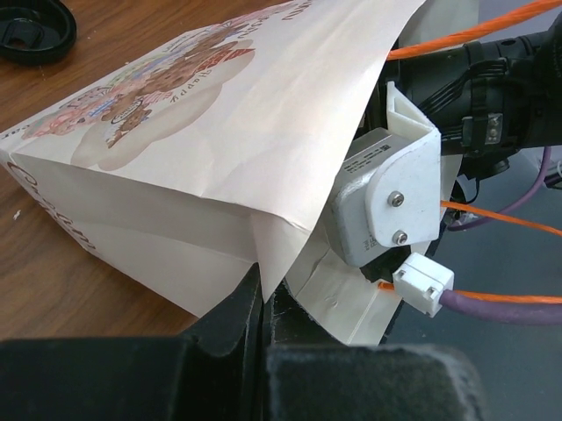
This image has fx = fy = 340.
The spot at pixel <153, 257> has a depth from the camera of 18 cm.
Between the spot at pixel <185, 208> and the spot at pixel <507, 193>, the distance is 65 cm.
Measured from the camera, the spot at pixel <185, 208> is 13 cm away.
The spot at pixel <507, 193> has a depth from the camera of 61 cm.
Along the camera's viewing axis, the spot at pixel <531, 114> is 16 cm out.
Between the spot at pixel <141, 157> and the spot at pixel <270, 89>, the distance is 6 cm.
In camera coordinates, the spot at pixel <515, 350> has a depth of 46 cm.
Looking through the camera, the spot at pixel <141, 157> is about 14 cm away.
